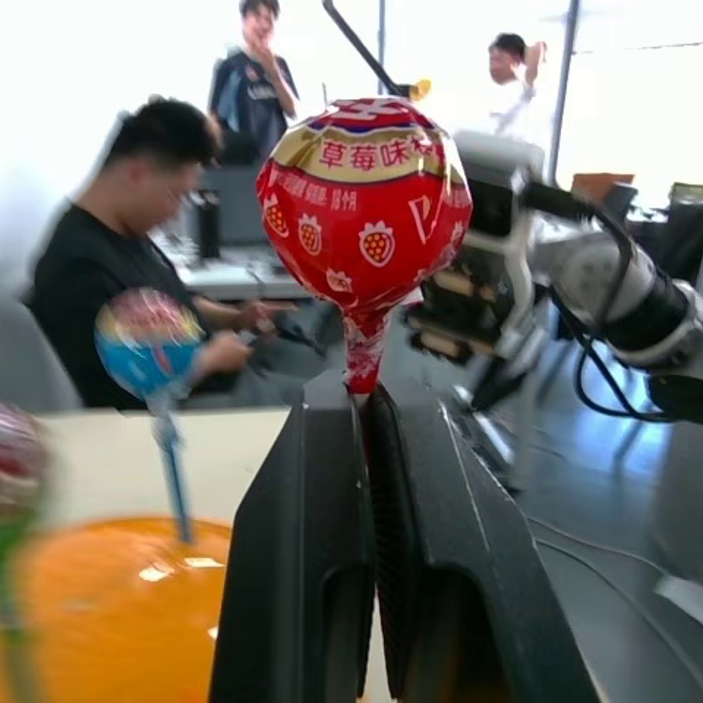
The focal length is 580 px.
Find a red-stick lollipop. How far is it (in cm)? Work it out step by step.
Pixel: (363, 220)
Edges: (294, 279), (466, 182)
Span in the image = sqrt((466 - 294)^2 + (279 - 182)^2) = 197 px
Actual span: about 3.0 cm
Distance = focal length * actual span / span in the image = 580 * 3.0 / 197 = 8.8 cm
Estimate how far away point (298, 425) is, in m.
0.08
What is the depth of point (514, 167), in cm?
27.5
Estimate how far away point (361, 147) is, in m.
0.08
